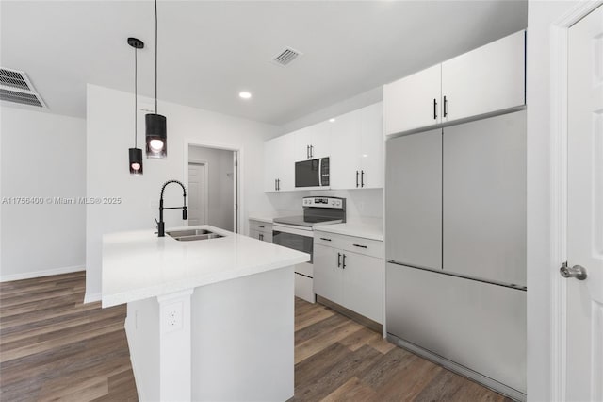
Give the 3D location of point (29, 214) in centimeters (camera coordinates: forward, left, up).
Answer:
(405, 435, -22)

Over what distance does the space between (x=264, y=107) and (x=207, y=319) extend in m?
3.17

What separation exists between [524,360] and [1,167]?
21.3ft

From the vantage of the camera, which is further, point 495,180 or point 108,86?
point 108,86

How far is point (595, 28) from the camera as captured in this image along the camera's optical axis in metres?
1.06

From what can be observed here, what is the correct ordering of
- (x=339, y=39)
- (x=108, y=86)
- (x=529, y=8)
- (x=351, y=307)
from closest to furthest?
(x=529, y=8)
(x=339, y=39)
(x=351, y=307)
(x=108, y=86)

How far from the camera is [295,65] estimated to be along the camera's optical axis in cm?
255

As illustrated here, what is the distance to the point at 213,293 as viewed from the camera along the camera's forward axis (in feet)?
4.19

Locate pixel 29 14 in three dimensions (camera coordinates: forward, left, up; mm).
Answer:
(1820, 1954, 1337)

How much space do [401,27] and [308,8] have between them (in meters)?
0.77

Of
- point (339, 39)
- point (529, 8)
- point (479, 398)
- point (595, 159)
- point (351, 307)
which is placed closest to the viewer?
point (595, 159)

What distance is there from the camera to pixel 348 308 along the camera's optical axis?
261cm

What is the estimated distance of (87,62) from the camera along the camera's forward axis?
98.5 inches

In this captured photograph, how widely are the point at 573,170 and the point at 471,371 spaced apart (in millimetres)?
1452

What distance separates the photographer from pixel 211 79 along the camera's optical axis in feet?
9.38

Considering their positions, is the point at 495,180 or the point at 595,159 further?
the point at 495,180

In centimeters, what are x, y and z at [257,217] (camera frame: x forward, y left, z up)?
(409, 71, -27)

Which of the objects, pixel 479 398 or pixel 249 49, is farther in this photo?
pixel 249 49

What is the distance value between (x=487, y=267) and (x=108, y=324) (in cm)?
342

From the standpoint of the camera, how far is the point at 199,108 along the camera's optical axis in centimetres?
377

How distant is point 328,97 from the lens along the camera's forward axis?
339 cm

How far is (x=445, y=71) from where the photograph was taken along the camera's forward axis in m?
1.90

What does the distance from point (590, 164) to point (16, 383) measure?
3545 millimetres
